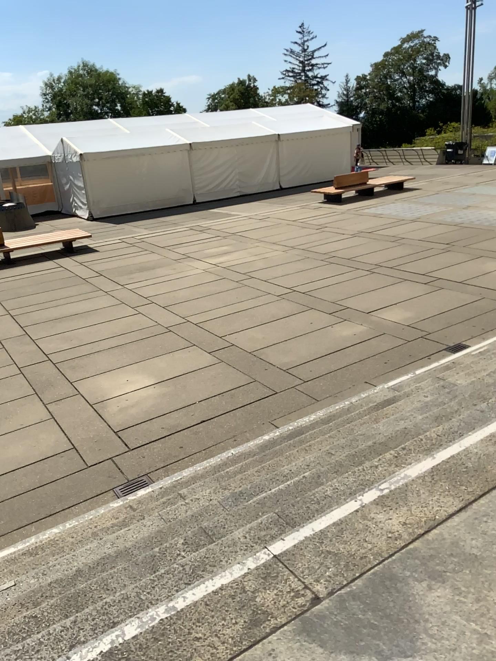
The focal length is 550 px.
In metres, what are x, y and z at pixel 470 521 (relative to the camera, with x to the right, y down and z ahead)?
(0.88, 0.78, 2.15)

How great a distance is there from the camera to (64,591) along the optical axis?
244 cm

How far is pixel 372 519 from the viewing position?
224cm

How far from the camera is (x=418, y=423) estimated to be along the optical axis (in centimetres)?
345

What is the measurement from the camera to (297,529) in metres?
2.27

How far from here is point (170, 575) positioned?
7.37ft

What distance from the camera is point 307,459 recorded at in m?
3.47

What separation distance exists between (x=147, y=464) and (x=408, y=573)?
330cm

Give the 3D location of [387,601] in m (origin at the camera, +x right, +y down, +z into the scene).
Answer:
(0.47, 0.94, 1.84)

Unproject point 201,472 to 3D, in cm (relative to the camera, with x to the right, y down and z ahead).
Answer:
(-35, 115, 421)

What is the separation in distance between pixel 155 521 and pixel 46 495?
177cm

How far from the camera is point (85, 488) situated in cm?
458

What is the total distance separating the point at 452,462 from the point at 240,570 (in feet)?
3.77

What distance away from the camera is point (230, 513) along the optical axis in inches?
109

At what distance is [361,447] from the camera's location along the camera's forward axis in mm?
3371
